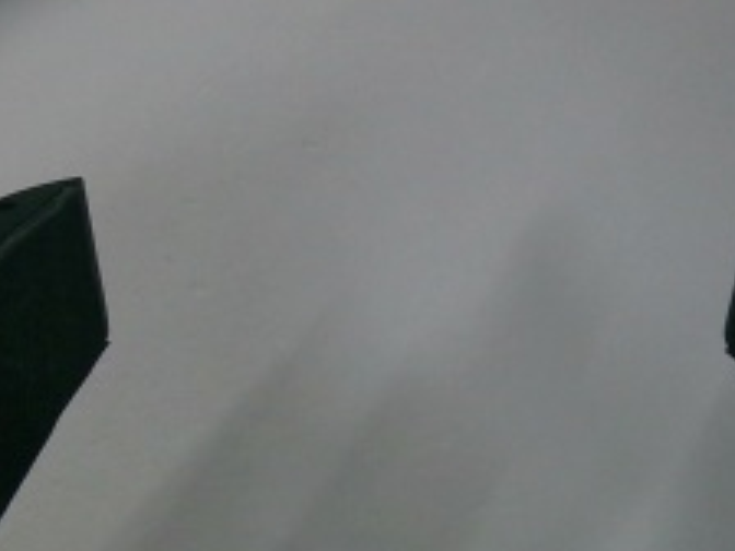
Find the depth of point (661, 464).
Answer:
Roughly 5.2 in.
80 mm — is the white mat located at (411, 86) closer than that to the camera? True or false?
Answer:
False
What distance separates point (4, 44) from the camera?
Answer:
I'd say 7.1 in.
